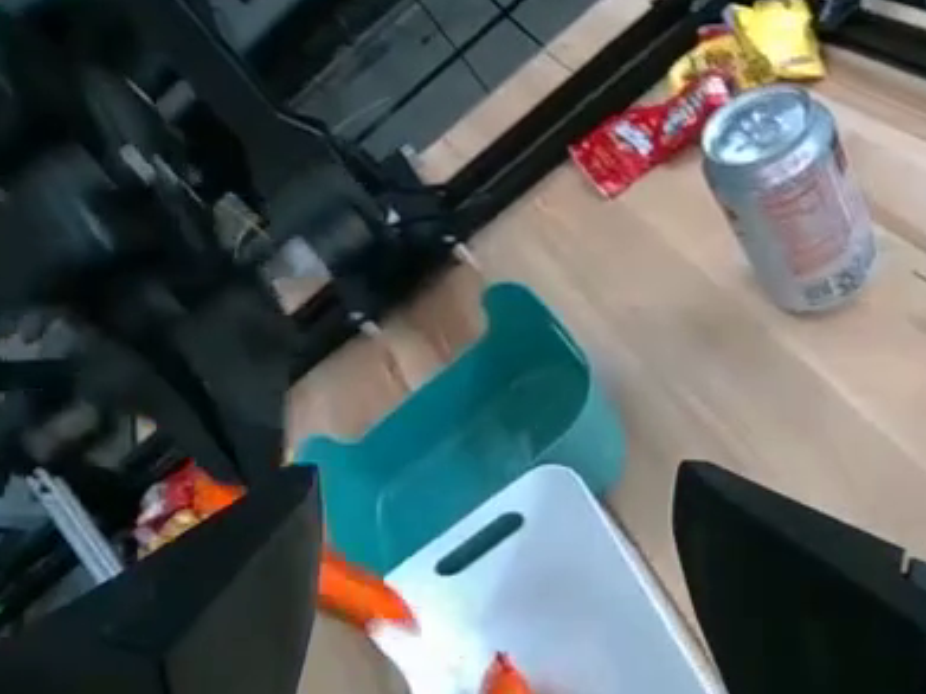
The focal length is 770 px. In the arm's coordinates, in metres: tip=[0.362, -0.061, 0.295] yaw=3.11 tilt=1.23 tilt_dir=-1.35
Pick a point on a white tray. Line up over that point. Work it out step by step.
White tray: at (555, 600)
Spot straight below the gripper: below the picture
Offset right in the picture ≈ -0.134 m
Offset up in the picture ≈ 0.149 m
Picture right, in the arm's axes = (cos(yaw), sin(yaw)) = (cos(3.11), sin(3.11)) = (-1.000, 0.032)
Picture up, in the arm's axes = (-sin(yaw), cos(yaw)) = (-0.032, -1.000)
Move = offset right × picture right + offset up × picture up = -0.134 × (-1.000, 0.032) + 0.149 × (-0.032, -1.000) = (0.129, -0.153) m
Target = tip + move = (0.362, -0.061) + (0.129, -0.153) = (0.491, -0.214) m
Distance to move = √(0.129² + (-0.153)²) = 0.200 m
Lined up to begin with (within 0.02 m)? 0.200 ≥ 0.02, so no
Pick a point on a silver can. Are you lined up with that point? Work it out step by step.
Silver can: at (770, 148)
Spot straight below the gripper: below the picture
Offset right in the picture ≈ 0.066 m
Offset up in the picture ≈ 0.271 m
Picture right, in the arm's axes = (cos(yaw), sin(yaw)) = (cos(3.11), sin(3.11)) = (-1.000, 0.032)
Picture up, in the arm's axes = (-sin(yaw), cos(yaw)) = (-0.032, -1.000)
Move = offset right × picture right + offset up × picture up = 0.066 × (-1.000, 0.032) + 0.271 × (-0.032, -1.000) = (-0.075, -0.269) m
Target = tip + move = (0.362, -0.061) + (-0.075, -0.269) = (0.287, -0.330) m
Distance to move = √((-0.075)² + (-0.269)²) = 0.279 m
Lined up (within 0.02 m)? 0.279 ≥ 0.02, so no
